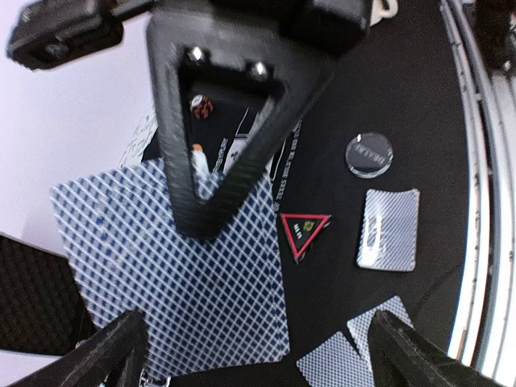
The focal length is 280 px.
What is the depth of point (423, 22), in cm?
36.1
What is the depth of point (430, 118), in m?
0.296
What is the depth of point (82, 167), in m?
0.558
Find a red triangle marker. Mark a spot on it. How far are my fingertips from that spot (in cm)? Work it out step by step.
Where the fingertips would meet: pixel (256, 329), depth ~ 9.4 cm
Red triangle marker: pixel (301, 227), depth ~ 32.4 cm
Ahead = object depth - fingertip depth = 32.4 - 9.4 = 23.0 cm
Right of the fingertips ~ 5.4 cm
Down from the fingertips ~ -0.7 cm
Distance = sqrt(ahead**2 + right**2 + down**2) = sqrt(23.0**2 + 5.4**2 + (-0.7)**2) = 23.6 cm
